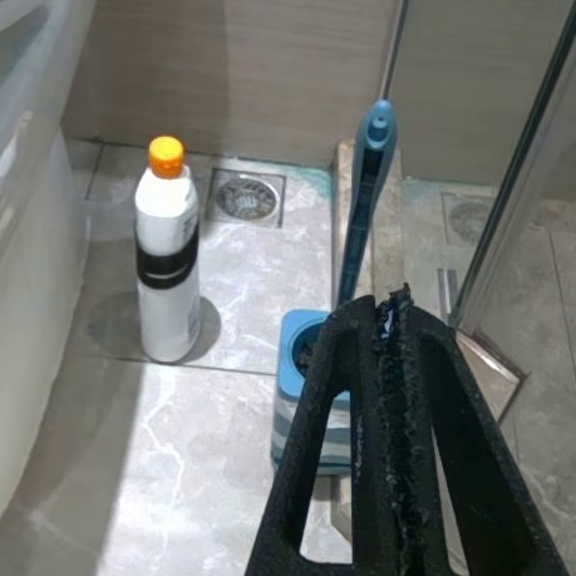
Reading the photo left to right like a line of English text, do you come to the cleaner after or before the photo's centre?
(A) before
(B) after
(A) before
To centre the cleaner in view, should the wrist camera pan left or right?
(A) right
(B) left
(B) left
